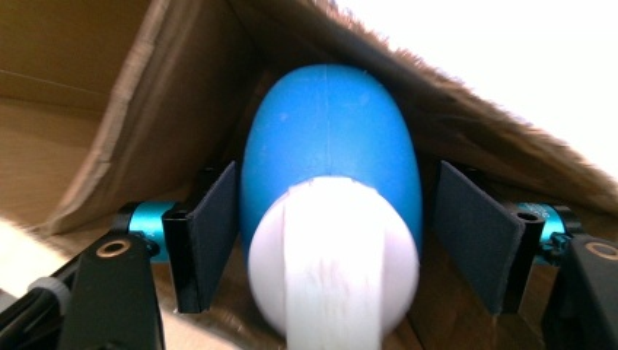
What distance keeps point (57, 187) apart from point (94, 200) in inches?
1.26

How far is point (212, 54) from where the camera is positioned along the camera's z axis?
12.8 centimetres

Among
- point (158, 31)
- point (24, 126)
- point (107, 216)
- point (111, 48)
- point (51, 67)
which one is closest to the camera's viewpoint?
point (158, 31)

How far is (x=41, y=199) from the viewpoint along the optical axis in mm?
106

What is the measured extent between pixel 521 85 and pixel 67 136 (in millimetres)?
301

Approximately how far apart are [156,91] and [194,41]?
23 mm

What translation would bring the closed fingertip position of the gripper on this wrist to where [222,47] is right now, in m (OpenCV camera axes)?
(-0.046, -0.061, 0.019)

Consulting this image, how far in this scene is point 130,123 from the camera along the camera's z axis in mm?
98

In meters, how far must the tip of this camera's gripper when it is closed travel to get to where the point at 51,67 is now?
0.19

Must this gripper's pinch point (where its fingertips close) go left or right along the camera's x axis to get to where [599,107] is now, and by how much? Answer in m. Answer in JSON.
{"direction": "right", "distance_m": 0.212}

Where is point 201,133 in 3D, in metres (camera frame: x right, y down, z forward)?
(-0.055, -0.021, 0.163)

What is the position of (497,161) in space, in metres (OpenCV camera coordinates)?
(0.061, -0.004, 0.101)

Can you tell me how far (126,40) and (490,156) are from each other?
241mm

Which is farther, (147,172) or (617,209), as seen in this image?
(147,172)

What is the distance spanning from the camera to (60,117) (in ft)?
0.61

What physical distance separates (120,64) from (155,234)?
0.21 meters

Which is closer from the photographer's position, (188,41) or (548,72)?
(188,41)

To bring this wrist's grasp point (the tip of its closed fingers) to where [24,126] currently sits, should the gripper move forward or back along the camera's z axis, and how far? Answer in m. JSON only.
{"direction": "forward", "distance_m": 0.035}

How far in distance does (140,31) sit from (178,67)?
16.0cm

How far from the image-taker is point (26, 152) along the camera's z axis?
129mm

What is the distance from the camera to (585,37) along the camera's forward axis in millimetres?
234

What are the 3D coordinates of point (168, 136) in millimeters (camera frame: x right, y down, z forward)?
(-57, -16, 128)

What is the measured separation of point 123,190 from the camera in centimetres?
11.5

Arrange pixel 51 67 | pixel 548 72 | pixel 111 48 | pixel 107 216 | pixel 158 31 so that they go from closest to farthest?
1. pixel 158 31
2. pixel 107 216
3. pixel 51 67
4. pixel 111 48
5. pixel 548 72

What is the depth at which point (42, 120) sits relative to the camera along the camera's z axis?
0.17 meters

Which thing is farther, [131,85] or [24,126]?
[24,126]

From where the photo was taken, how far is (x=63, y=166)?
0.14 m
